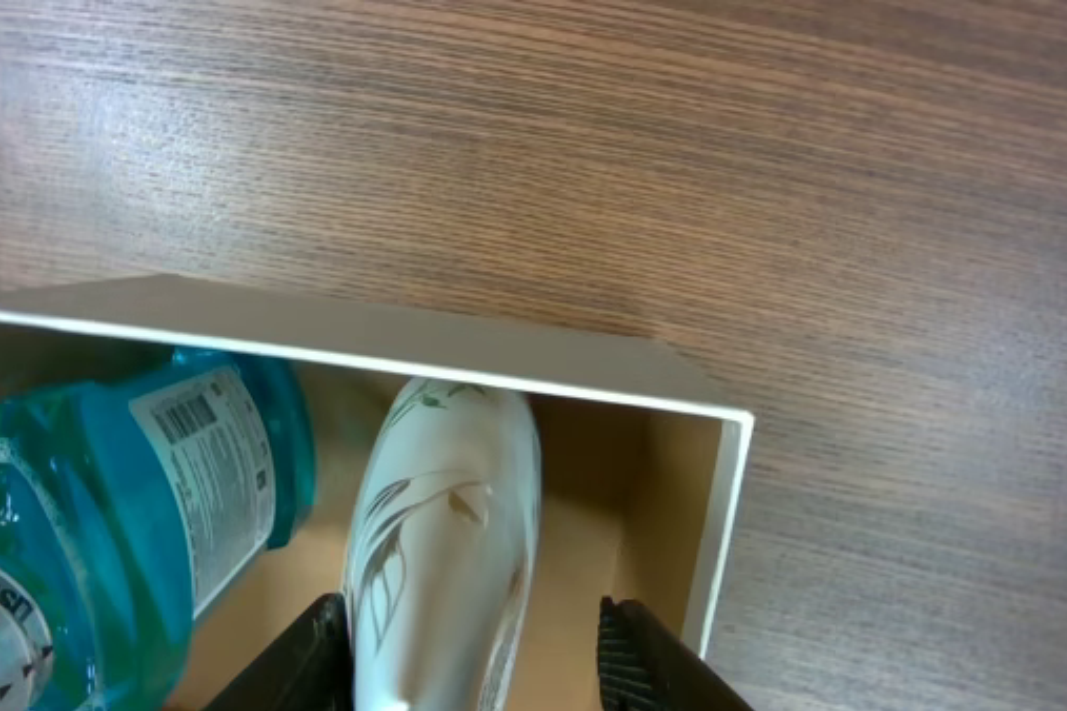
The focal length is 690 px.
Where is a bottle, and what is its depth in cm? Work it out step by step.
Position in the image: (123, 486)
Edges: (83, 383), (169, 689)
Apparent size = sqrt((169 - 83)^2 + (689 - 383)^2) = 318 px
Physical size: about 7.0 cm
Distance = focal length * physical size / apparent size = 690 * 7.0 / 318 = 15.2 cm
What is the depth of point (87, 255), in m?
0.250
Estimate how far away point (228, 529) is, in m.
0.182
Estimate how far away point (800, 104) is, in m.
0.228
